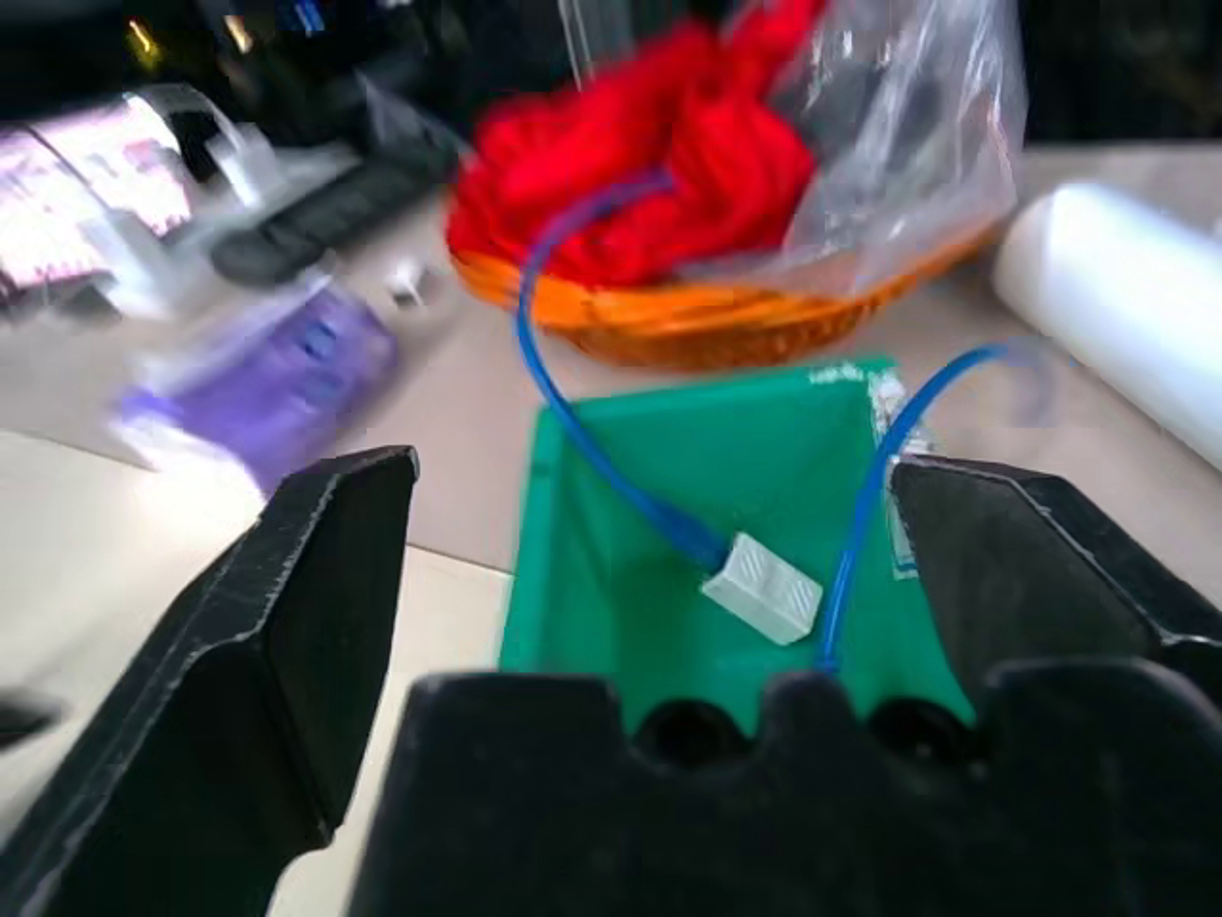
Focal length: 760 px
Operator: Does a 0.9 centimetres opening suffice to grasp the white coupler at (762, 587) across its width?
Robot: No.
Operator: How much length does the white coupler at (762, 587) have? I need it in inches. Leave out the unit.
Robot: 1.3
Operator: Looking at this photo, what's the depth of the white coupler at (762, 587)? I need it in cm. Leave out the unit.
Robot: 23.4
